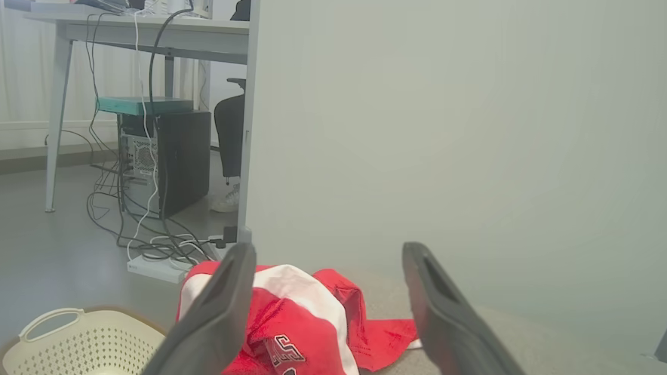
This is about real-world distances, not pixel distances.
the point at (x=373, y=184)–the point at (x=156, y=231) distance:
1095 mm
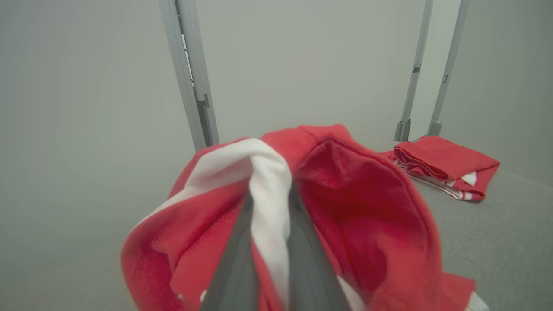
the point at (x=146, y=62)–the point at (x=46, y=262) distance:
516 mm
